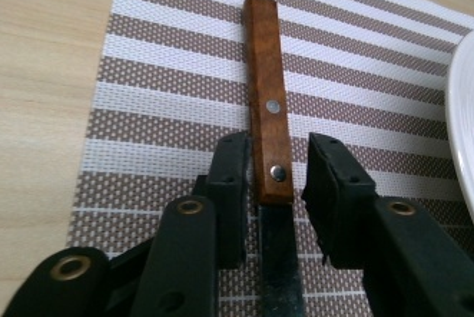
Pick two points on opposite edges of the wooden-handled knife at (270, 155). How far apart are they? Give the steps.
Real size ≈ 1.2 cm
Endpoints: (254, 157), (290, 154)
Apparent size = sqrt((290 - 254)^2 + (157 - 154)^2) = 36 px
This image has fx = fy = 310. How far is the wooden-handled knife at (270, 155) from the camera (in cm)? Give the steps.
Depth = focal length * real size / apparent size = 310 * 1.2 / 36 = 10.3 cm
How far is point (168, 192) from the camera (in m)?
0.103
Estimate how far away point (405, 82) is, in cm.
17.4
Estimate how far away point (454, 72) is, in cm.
12.8
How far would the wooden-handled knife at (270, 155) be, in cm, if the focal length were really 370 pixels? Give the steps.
Depth = focal length * real size / apparent size = 370 * 1.2 / 36 = 12.3 cm
